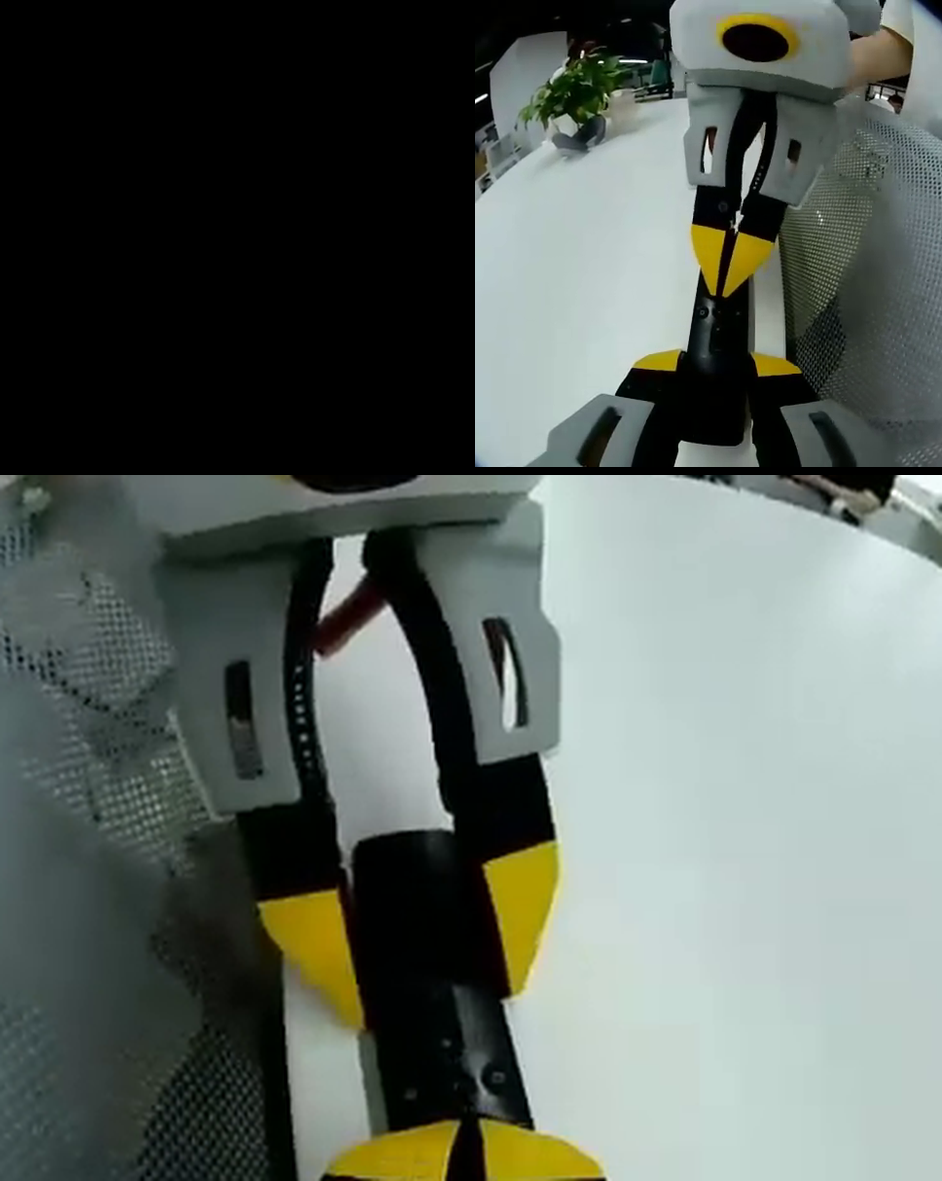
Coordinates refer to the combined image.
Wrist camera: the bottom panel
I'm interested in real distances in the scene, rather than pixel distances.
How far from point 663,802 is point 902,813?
0.155m

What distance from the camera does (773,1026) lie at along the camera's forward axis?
154 mm

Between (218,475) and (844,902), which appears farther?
(844,902)

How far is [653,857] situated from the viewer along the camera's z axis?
19.7 cm

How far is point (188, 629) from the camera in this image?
0.358 feet

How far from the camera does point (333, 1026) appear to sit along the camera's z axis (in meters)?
0.153

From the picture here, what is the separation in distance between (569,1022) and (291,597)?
0.473ft

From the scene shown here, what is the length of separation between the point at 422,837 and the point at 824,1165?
18.4 centimetres

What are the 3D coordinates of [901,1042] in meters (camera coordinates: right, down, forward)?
(0.170, 0.081, 0.146)

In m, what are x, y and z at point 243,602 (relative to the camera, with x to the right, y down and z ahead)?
(-0.053, -0.054, 0.110)

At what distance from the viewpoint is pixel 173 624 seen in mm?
107

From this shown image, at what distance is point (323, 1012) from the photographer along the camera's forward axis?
0.155 m

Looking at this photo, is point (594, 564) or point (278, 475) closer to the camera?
point (278, 475)

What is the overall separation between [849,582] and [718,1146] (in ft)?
1.969

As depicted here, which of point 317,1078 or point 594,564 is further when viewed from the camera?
point 594,564

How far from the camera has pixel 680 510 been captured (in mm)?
491

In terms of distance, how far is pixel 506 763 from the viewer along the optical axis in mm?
136
